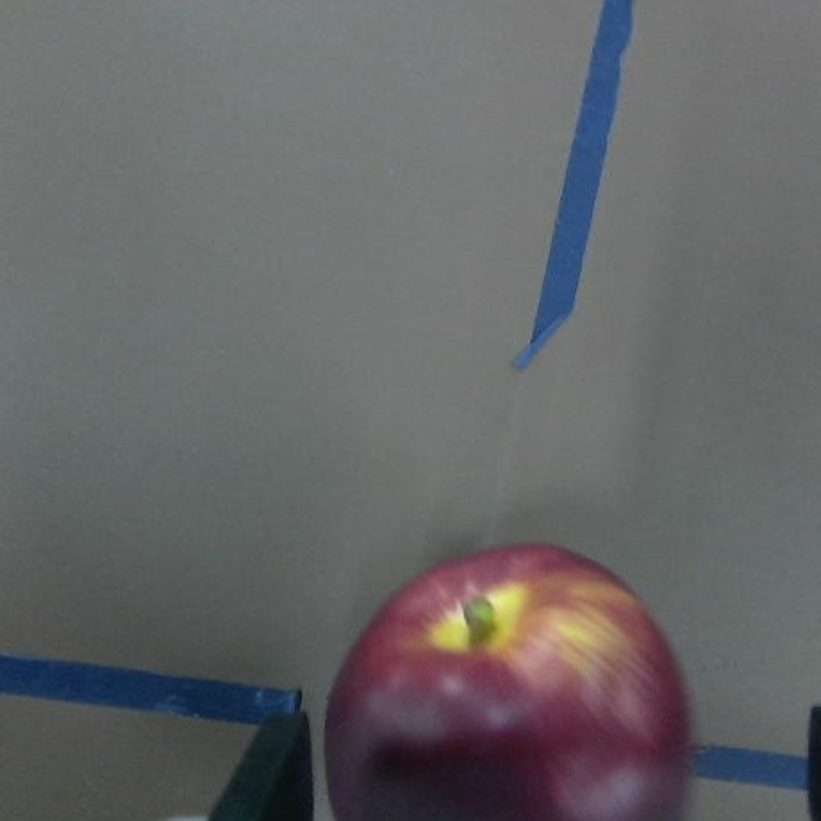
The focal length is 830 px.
[request] How far is the red apple at (507, 709) from my fingertips?
(a) 3.5 centimetres
(b) 2.3 centimetres
[reply] a
